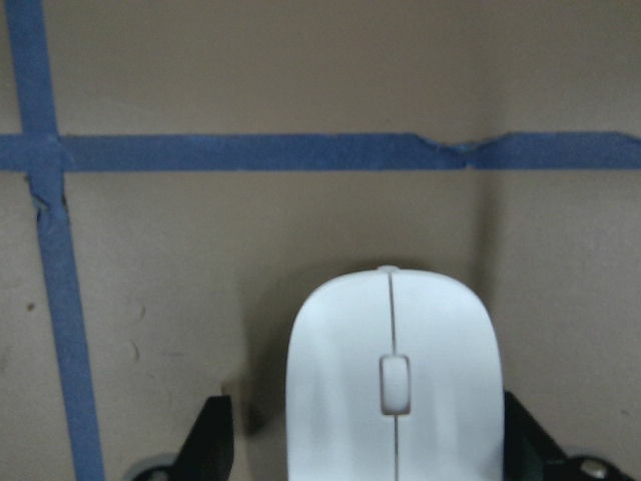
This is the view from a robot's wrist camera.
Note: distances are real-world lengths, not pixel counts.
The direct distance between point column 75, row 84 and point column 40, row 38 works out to 14 millimetres.
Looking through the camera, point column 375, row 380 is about 119 millimetres away.
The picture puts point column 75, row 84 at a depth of 124 millimetres.
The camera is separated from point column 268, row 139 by 126 millimetres.
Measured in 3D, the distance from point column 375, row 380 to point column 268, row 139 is 69 millimetres.
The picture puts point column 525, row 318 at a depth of 137 millimetres.
